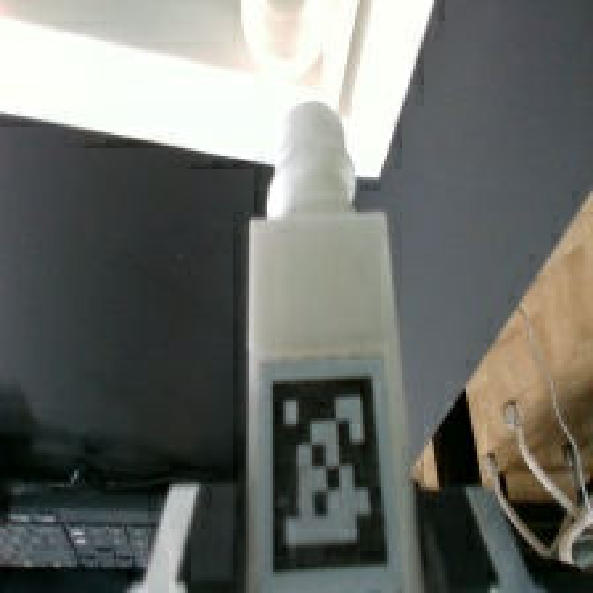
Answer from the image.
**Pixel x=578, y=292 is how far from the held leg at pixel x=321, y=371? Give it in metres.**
2.190 metres

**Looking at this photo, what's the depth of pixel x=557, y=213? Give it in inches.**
10.5 inches

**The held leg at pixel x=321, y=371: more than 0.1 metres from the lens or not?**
No

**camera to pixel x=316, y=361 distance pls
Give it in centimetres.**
7.9 centimetres

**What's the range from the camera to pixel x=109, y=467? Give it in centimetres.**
40.9 centimetres

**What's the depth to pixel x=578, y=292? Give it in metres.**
1.882 metres

